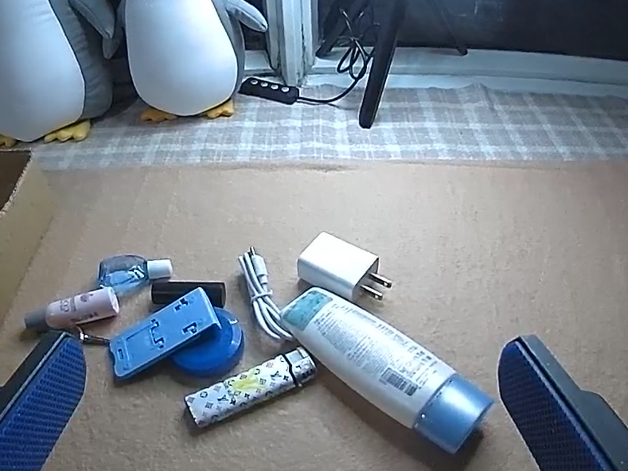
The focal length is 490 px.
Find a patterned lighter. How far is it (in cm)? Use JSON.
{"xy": [285, 372], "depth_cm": 28.8}
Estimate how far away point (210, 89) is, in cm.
50.5
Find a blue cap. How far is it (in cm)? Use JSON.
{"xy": [453, 412], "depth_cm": 24.2}
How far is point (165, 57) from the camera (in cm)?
47.3
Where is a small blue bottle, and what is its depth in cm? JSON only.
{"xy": [126, 275], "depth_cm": 34.9}
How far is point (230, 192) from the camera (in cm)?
43.3
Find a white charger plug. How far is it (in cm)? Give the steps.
Position in the image: (333, 265)
Endpoints: (302, 251), (385, 288)
Apparent size = √((385 - 302)² + (288 - 251)²) = 91 px
True size ≈ 6.7 cm
Depth = focal length × true size / apparent size = 490 × 6.7 / 91 = 36.1 cm
